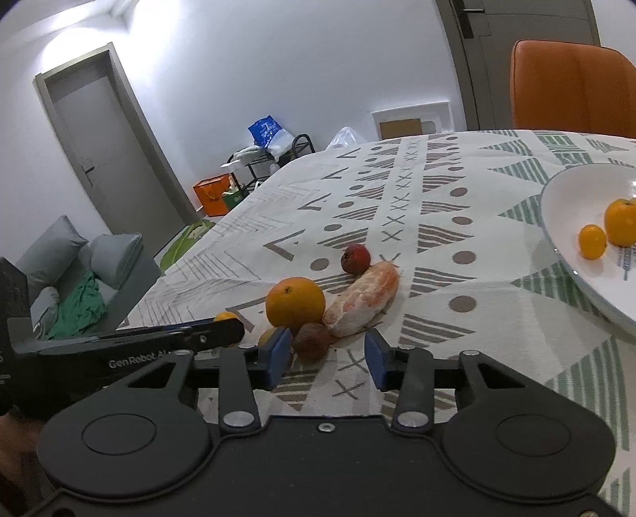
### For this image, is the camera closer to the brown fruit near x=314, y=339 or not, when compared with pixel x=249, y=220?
yes

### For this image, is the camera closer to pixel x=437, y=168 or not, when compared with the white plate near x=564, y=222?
no

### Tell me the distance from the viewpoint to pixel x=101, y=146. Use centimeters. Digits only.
182.1

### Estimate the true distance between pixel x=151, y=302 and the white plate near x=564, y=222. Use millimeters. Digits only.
430

